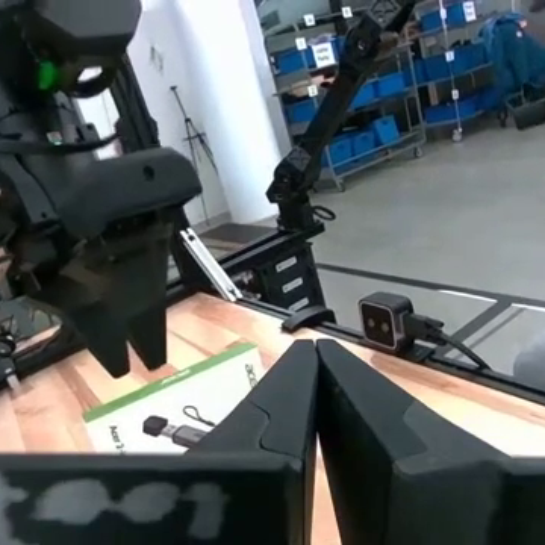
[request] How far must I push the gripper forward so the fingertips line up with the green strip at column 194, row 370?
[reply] 18.9 centimetres
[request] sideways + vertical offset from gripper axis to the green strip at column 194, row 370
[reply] 6.3 centimetres to the left, 11.4 centimetres down
